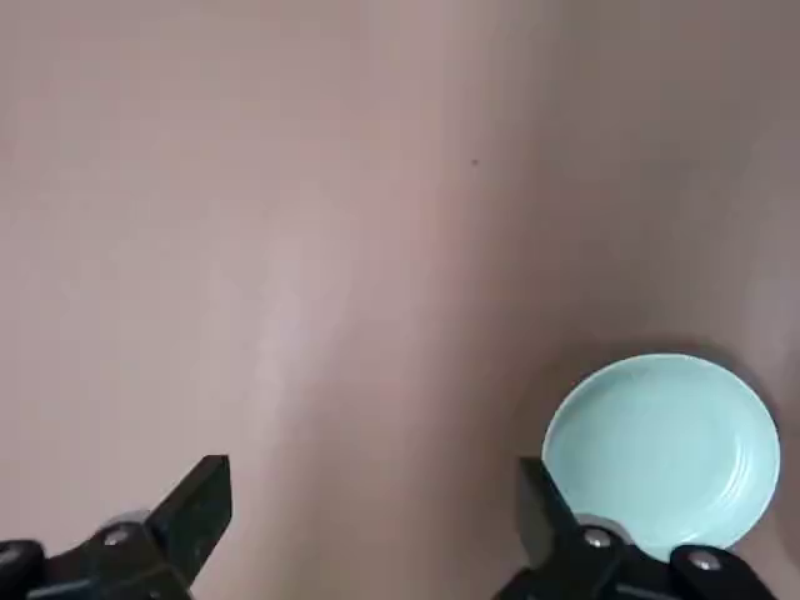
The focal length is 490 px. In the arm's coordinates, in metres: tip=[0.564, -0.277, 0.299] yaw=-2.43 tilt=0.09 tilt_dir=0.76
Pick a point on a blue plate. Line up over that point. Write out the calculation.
Blue plate: at (663, 446)
Where the gripper would land: (426, 320)
Gap right in the image: about 0.218 m
Gap up in the image: about -0.115 m
Image right, in the arm's axes = (cos(yaw), sin(yaw)) = (cos(-2.43), sin(-2.43)) = (-0.757, -0.653)
Image up, in the arm's axes = (-sin(yaw), cos(yaw)) = (0.653, -0.757)
Move = gap right * image right + gap up * image up = 0.218 * (-0.757, -0.653) + (-0.115) * (0.653, -0.757) = (-0.240, -0.055) m
Goal = tip + move = (0.564, -0.277) + (-0.240, -0.055) = (0.324, -0.332) m
Distance to move = sqrt((-0.240)^2 + (-0.055)^2) = 0.246 m
Lined up before the move (within 0.02 m)? 0.246 >= 0.02, so no
